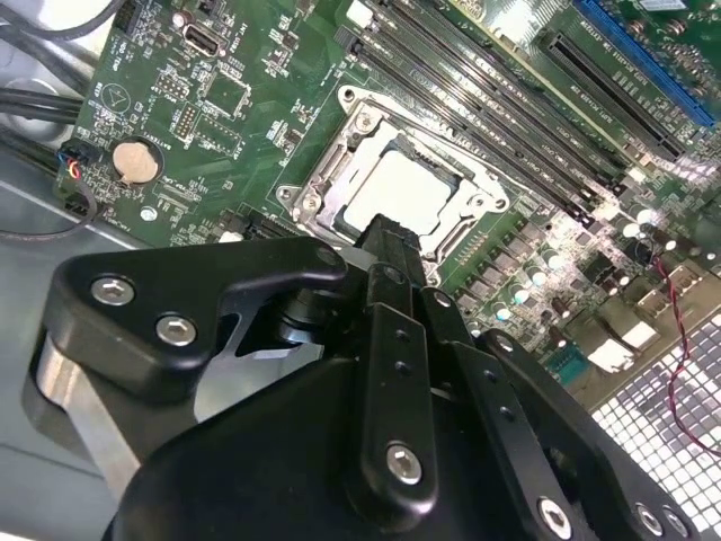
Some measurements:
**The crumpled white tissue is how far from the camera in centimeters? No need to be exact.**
not in this picture

**Estimate how far from the lens point [205, 161] is. Measure in centimeters. No need to be exact.**
22 cm

**Let me know the depth of point [97, 216]. Measure in centimeters. No need to be exact.**
23 cm

**Do you have the cpu in sight?**
yes

